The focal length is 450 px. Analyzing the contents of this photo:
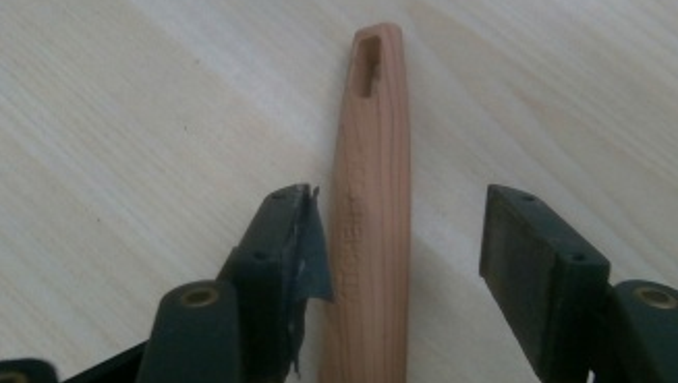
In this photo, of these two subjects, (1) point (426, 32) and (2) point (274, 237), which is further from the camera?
(1) point (426, 32)

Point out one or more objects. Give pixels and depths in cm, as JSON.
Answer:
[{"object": "desk", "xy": [73, 96], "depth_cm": 14.0}]

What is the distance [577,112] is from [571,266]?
0.333ft

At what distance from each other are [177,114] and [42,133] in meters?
0.039

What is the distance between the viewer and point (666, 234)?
5.58 inches

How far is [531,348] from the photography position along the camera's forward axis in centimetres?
7.7

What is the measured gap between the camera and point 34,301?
126mm

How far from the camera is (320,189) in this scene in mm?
138

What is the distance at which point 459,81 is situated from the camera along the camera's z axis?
0.150m

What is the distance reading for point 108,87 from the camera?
0.464 feet

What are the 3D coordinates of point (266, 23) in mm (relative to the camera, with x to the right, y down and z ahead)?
(-24, -56, 150)

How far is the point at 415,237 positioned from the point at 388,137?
0.033m

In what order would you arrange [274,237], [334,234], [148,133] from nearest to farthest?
[274,237] → [334,234] → [148,133]

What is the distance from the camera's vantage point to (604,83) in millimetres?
154

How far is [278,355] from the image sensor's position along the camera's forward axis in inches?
2.78

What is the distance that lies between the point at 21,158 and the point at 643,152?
19.7cm

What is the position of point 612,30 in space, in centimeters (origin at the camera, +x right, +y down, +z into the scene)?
(10.0, -5.9, 15.9)

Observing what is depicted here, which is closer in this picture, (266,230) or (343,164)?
(266,230)
